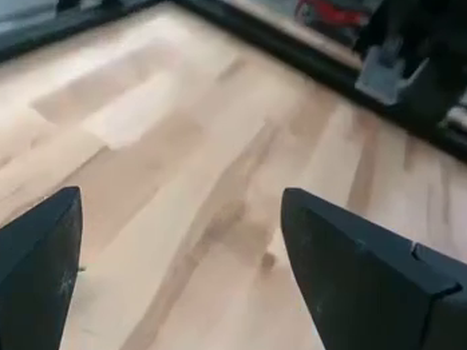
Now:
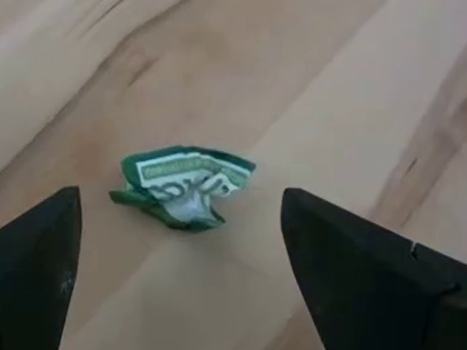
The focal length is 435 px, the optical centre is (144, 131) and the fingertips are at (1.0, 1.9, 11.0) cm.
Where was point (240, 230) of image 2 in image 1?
[80, 314]
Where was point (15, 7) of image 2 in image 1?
out of view
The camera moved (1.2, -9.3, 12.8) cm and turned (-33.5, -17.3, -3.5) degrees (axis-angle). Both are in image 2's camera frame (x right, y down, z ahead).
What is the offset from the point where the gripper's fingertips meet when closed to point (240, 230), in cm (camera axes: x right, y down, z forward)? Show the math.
In image 1: (80, 314)
Lens distortion: small
Corrected for the turn = (80, 314) rotated by (33.5, 17.3, 3.5) degrees = (213, 47)
Shift in y = 47 - 230 = -183 px
Pixels from centre = 47 - 131 = -84 px
Depth = (focal length * move down - pixels from centre * move ahead) / shift = (435 * (-9.3) - (-84) * 12.8) / (-183) = (-4045.5 - (-1075.2)) / (-183) = -2970.3 / (-183) = 16.2 cm
Right of the camera = (x - centre x) * depth / focal length = (240 - 144) * 16.2 / 435 = 3.6 cm
Down from the camera = (y - centre y) * depth / focal length = (230 - 131) * 16.2 / 435 = 3.7 cm
From the fingertips = (right, down, depth) - fingertips = (3.6, 3.7, 16.2) - (1.0, 1.9, 11.0) = (2.6, 1.8, 5.2) cm
Would the fingertips close on that exact spot? no
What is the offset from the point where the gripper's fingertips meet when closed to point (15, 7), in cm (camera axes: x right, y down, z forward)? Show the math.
In image 1: out of view, so can't triangulate
Estimated depth: about 17.7 cm
Right of the camera = (x - centre x) * depth / focal length = (15 - 144) * 17.7 / 435 = -5.2 cm
Down from the camera = (y - centre y) * depth / focal length = (7 - 131) * 17.7 / 435 = -5.0 cm
From the fingertips = (right, down, depth) - fingertips = (-5.2, -5.0, 17.7) - (1.0, 1.9, 11.0) = (-6.2, -6.9, 6.7) cm
Would the fingertips close on that exact spot? no
